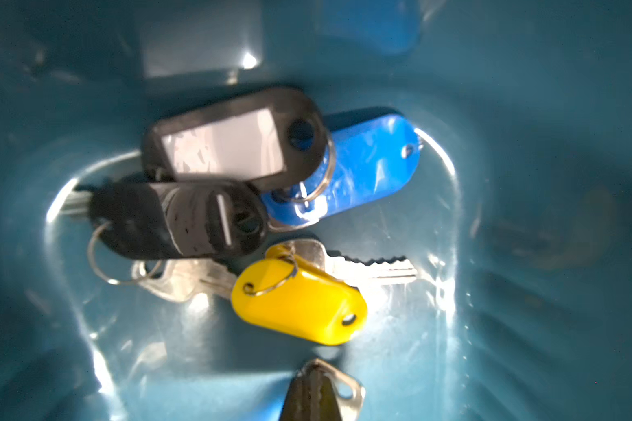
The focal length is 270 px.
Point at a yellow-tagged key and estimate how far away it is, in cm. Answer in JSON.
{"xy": [304, 304], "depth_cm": 8.7}
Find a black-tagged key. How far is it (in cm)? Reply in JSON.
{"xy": [236, 140], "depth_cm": 6.6}
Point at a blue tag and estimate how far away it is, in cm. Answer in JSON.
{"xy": [377, 147], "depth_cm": 7.6}
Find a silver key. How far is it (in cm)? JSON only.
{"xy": [358, 274], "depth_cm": 9.4}
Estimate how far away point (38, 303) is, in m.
0.079
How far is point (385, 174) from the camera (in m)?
0.079
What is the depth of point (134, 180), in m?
0.075
